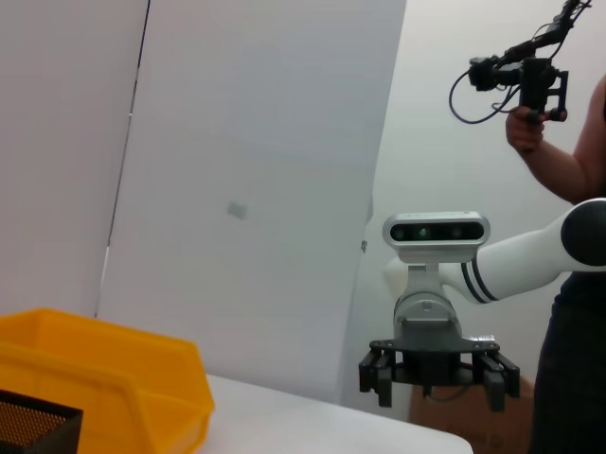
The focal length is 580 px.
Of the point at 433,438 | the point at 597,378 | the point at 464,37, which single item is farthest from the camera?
the point at 464,37

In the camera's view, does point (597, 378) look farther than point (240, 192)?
Yes

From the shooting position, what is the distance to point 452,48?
8.011ft

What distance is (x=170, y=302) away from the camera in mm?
915

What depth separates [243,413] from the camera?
2.421 feet

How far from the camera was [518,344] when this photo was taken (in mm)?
2626

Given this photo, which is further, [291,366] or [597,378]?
[597,378]

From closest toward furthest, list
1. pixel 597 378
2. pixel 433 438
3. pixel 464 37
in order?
pixel 433 438, pixel 597 378, pixel 464 37

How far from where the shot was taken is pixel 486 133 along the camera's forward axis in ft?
8.307

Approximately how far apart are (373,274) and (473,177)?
62.1 cm

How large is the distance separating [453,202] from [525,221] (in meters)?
0.324

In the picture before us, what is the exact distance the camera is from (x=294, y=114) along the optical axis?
34.89 inches

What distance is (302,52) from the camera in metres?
0.882

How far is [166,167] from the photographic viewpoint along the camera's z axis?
912 mm

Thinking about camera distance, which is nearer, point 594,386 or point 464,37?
point 594,386

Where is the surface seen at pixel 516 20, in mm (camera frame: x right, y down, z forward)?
(901, -861, 2392)

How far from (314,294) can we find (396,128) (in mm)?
1813

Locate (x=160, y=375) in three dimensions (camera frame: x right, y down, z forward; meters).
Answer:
(-0.139, 0.149, 0.593)

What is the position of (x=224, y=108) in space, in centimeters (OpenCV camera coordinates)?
(-11.2, -18.9, 89.9)

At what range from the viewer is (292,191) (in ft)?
2.922

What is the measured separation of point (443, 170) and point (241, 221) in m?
1.841

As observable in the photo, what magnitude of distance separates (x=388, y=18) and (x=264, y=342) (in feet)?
1.734

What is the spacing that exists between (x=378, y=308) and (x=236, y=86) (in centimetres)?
191.5
